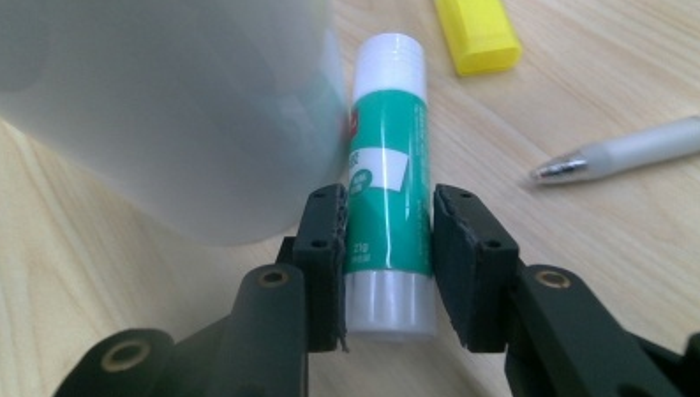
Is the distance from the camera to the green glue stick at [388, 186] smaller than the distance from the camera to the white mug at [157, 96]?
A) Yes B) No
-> B
